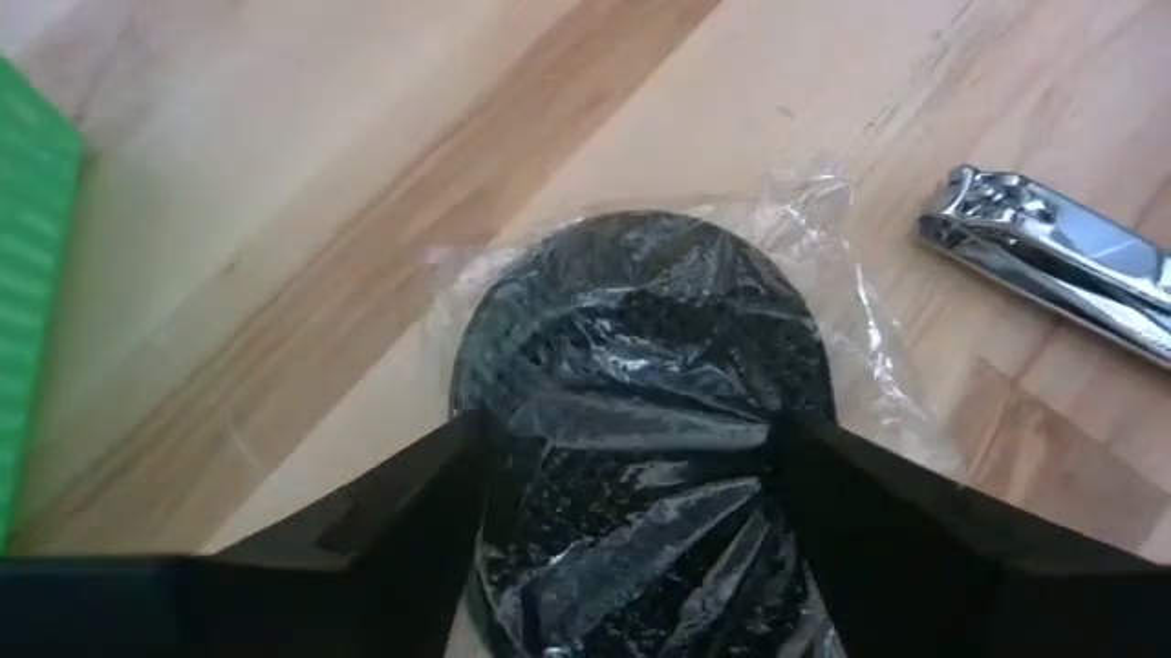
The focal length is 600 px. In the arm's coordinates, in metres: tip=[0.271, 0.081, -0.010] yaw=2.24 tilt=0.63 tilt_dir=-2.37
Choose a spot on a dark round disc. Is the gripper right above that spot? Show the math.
Dark round disc: pixel (641, 373)
Where the gripper would land: (644, 438)
Offset right in the picture ≈ 0.000 m
Offset up in the picture ≈ 0.009 m
Picture right, in the arm's axes = (cos(yaw), sin(yaw)) = (cos(2.24), sin(2.24)) = (-0.620, 0.784)
Picture up, in the arm's axes = (-sin(yaw), cos(yaw)) = (-0.784, -0.620)
Move = offset right · picture right + offset up · picture up = 0.000 · (-0.620, 0.784) + 0.009 · (-0.784, -0.620) = (-0.007, -0.006) m
Target = tip + move = (0.271, 0.081) + (-0.007, -0.006) = (0.264, 0.075) m
Length of the move = √((-0.007)² + (-0.006)²) = 0.009 m
Lined up (within 0.02 m)? 0.009 < 0.02, so yes
